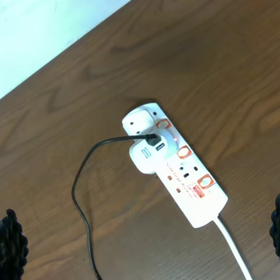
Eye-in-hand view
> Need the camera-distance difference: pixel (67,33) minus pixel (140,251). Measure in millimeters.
92 mm
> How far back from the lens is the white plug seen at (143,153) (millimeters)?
367 mm
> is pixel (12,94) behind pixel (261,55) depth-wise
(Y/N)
Y
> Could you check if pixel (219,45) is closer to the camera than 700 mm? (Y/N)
Y
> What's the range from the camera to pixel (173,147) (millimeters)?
367 mm
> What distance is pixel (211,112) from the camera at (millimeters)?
419 mm
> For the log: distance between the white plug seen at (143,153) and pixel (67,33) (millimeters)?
294 mm
